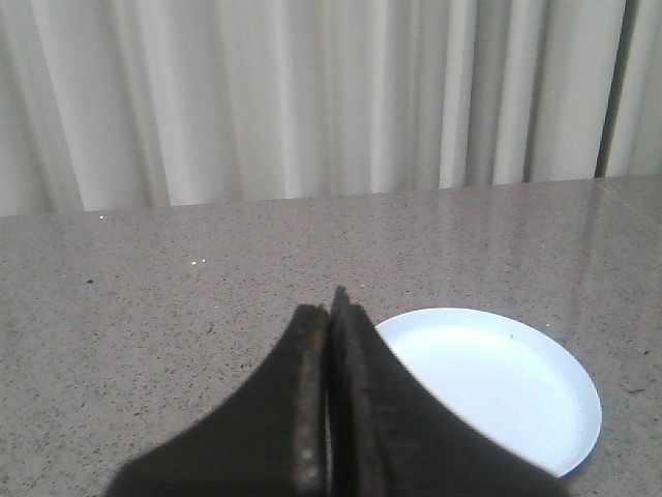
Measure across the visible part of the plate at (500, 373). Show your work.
Actual span ≈ 17.6 cm
Edge pixels: (407, 313), (596, 439)
Span in pixels = √((596 − 407)² + (439 − 313)²) = 227 px
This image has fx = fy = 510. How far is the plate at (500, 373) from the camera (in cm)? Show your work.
Distance = focal length × actual span ÷ span in pixels = 510 × 17.6 ÷ 227 = 39.5 cm
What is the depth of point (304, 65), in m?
0.70
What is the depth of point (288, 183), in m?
0.77
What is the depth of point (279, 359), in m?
0.09
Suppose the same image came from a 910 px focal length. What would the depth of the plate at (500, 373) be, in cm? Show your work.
Distance = focal length × actual span ÷ span in pixels = 910 × 17.6 ÷ 227 = 70.6 cm
